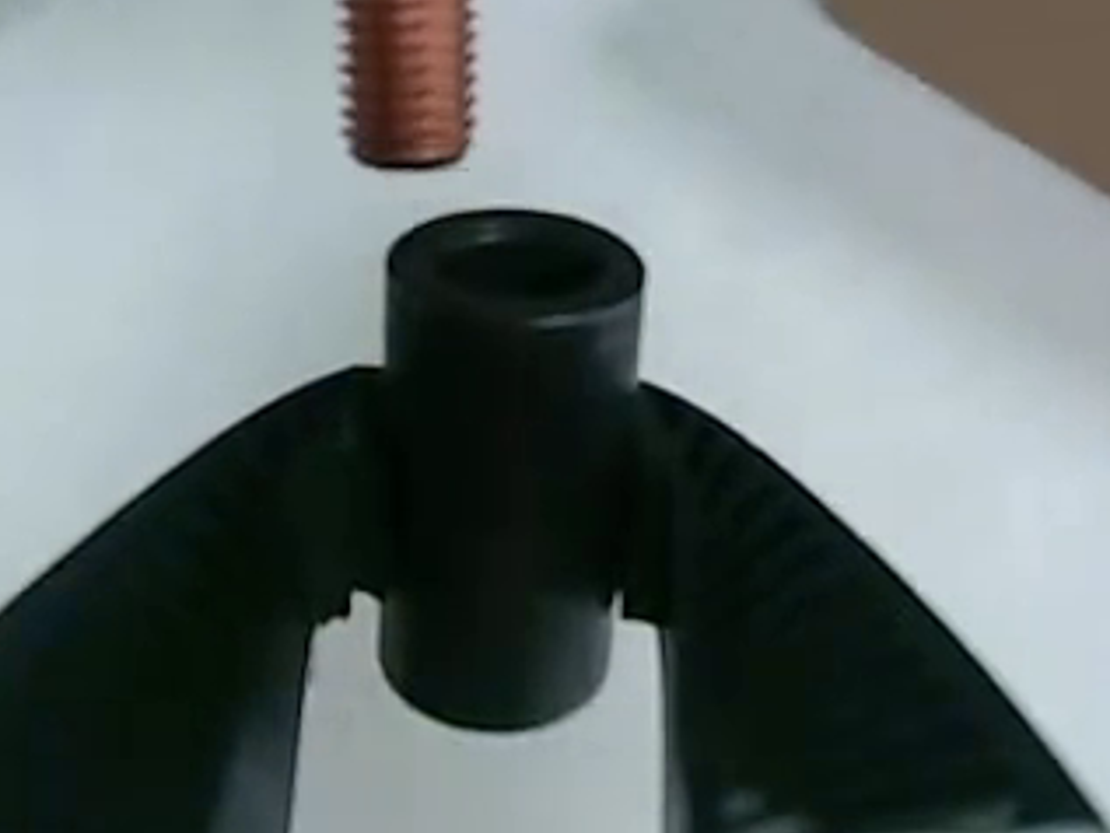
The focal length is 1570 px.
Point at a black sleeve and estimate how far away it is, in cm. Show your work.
Position in the image: (509, 463)
Edges: (489, 729), (529, 212)
Size in the image = √((529 - 489)² + (729 - 212)²) = 519 px
Real size ≈ 4.5 cm
Distance = focal length · real size / size in the image = 1570 · 4.5 / 519 = 13.6 cm
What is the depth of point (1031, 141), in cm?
29.4
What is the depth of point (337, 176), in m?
0.316
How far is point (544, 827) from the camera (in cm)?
24.1
